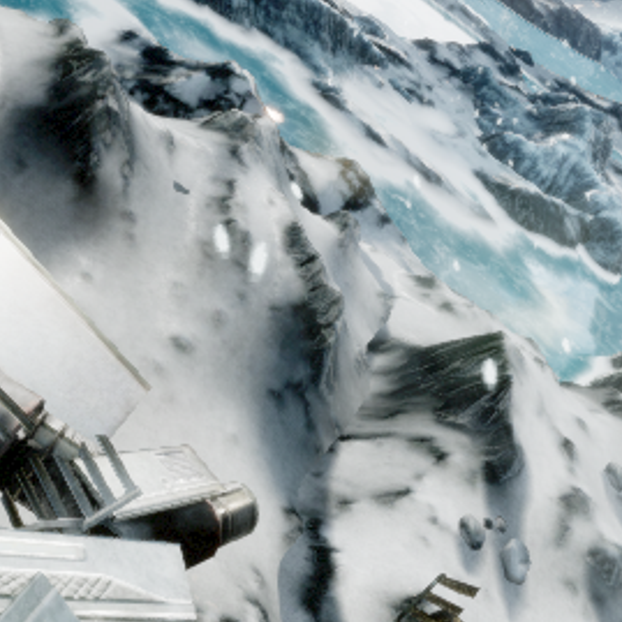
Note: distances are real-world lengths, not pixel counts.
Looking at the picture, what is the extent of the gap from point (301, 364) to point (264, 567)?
3.54 feet

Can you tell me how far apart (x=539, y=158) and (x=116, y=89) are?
30.1 ft

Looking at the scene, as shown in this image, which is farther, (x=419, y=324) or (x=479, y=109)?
(x=479, y=109)

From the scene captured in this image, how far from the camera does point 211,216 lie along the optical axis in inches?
147

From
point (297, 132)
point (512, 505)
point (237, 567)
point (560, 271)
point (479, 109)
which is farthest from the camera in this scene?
point (479, 109)

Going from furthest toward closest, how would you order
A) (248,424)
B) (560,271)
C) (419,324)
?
(560,271)
(419,324)
(248,424)

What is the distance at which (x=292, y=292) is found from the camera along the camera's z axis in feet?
11.9

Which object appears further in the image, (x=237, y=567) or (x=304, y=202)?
(x=304, y=202)

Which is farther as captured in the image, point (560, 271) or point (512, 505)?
point (560, 271)

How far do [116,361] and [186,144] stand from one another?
72.6 inches

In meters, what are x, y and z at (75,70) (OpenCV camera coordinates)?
(-1.15, -1.17, 3.45)

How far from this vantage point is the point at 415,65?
12.3m

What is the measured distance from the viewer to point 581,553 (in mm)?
3193

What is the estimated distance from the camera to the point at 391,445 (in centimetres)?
341

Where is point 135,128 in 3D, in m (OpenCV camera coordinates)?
(-0.90, -0.93, 3.65)

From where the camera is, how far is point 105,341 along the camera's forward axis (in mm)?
2531

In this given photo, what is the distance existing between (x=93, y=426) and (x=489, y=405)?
1.98m

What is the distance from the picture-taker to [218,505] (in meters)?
2.22

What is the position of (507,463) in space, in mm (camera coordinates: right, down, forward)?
(843, 653, 3321)

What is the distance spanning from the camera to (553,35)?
3221 cm

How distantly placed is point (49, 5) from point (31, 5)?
192 millimetres

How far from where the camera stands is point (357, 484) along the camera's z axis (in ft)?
10.3

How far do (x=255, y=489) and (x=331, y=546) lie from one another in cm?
35
